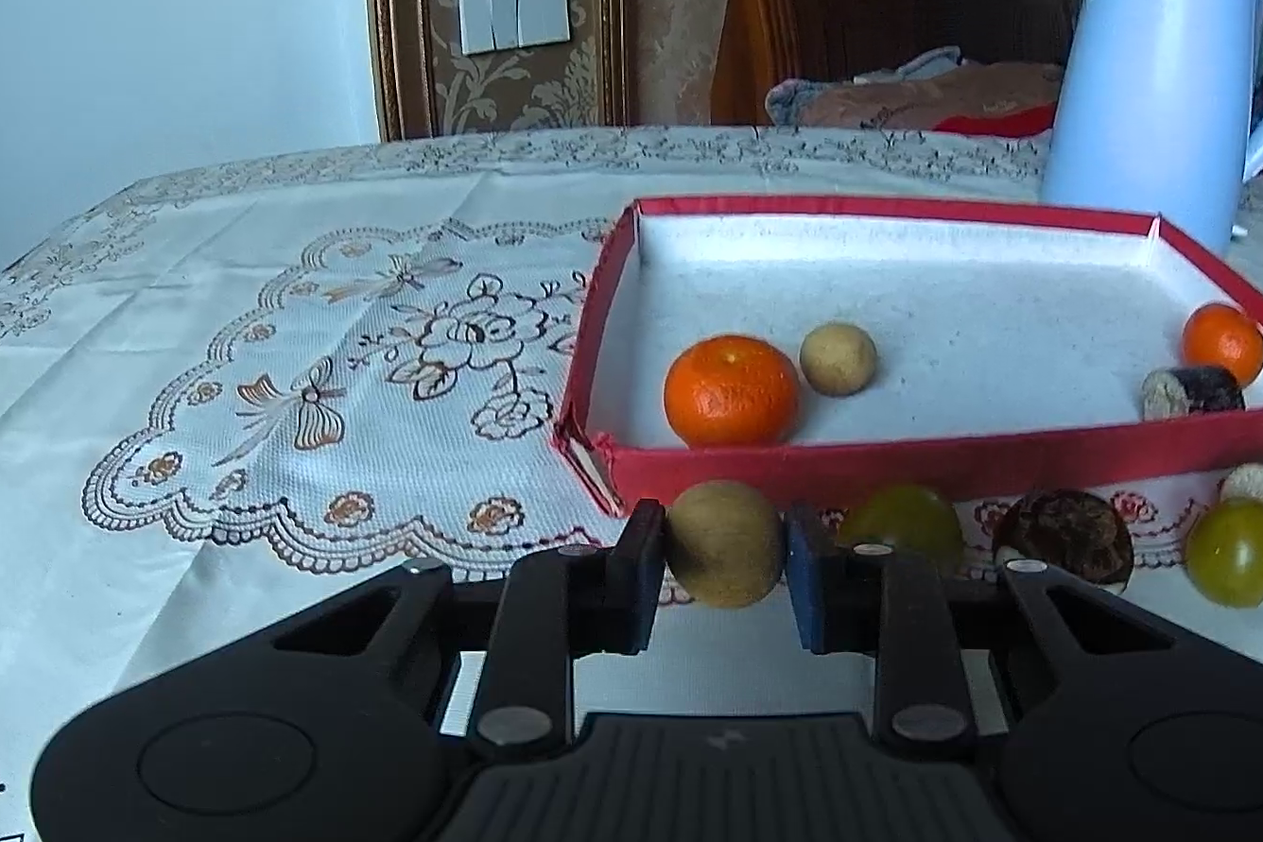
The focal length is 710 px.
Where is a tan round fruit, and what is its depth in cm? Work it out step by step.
Pixel: (726, 543)
Edge pixels: (725, 481), (725, 609)
Size in pixels = 609 - 481 = 128 px
Physical size ≈ 2.7 cm
Depth = focal length * physical size / size in pixels = 710 * 2.7 / 128 = 15.0 cm
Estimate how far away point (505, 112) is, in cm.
94.0
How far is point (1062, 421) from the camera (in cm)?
24.9
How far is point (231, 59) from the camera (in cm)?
68.9
